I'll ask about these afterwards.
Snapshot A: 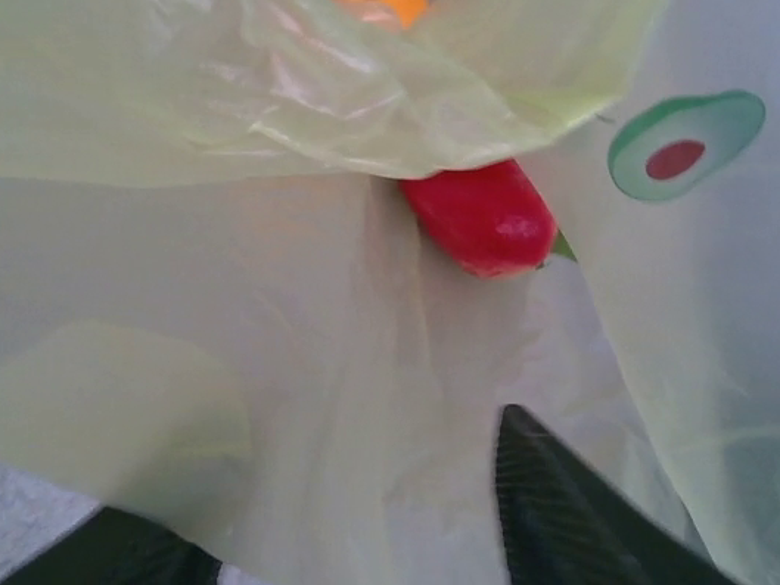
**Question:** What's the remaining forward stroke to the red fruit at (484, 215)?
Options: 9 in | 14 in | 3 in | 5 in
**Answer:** 5 in

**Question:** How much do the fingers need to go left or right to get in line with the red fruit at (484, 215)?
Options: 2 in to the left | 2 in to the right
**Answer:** 2 in to the right

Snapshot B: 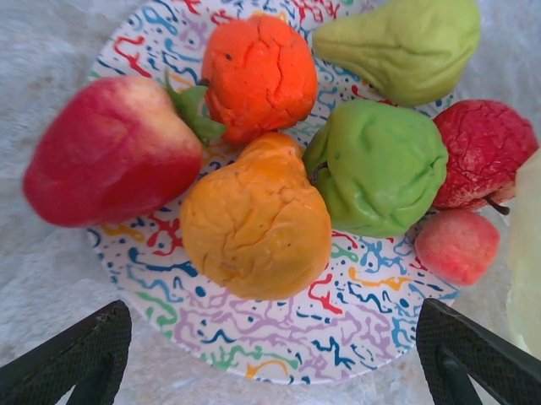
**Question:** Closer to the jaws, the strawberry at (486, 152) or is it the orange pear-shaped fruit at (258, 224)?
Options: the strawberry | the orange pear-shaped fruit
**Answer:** the orange pear-shaped fruit

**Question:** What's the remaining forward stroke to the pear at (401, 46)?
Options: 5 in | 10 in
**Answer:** 5 in

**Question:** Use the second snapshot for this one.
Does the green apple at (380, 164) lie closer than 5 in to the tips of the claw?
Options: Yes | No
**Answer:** Yes

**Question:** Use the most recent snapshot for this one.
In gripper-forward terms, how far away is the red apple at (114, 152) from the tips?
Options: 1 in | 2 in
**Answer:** 2 in

